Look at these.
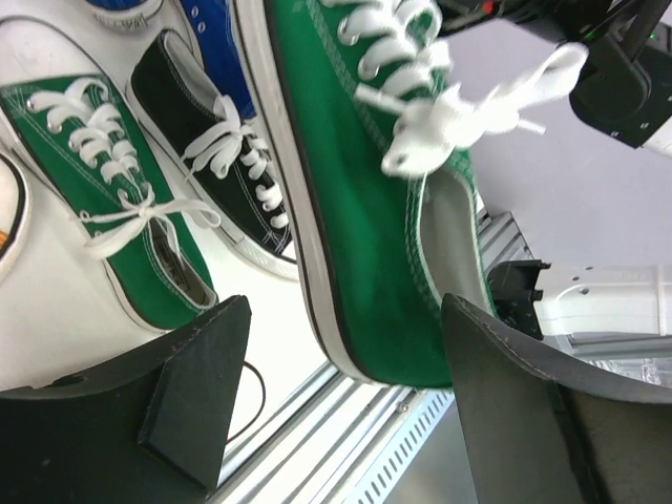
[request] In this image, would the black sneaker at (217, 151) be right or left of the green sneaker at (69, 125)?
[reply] right
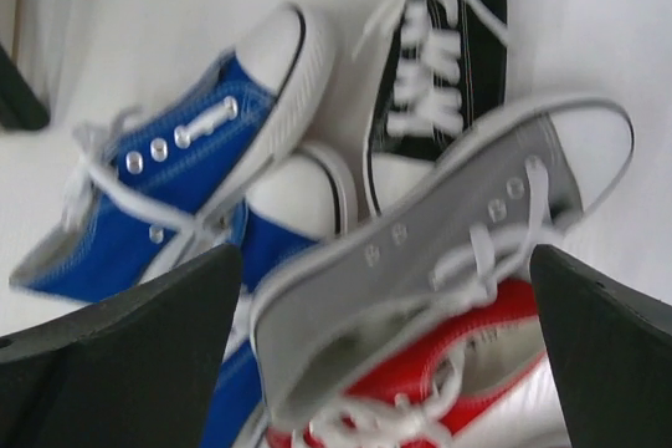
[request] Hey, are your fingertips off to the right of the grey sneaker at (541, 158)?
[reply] no
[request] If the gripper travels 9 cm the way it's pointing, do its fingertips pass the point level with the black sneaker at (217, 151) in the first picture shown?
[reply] no
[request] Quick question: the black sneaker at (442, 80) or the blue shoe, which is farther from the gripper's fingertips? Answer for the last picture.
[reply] the blue shoe
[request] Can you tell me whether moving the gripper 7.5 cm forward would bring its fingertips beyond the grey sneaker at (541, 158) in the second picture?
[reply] no
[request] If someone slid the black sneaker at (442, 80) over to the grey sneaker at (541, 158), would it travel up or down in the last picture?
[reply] down
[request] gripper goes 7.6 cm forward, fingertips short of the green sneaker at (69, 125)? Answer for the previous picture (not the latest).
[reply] yes
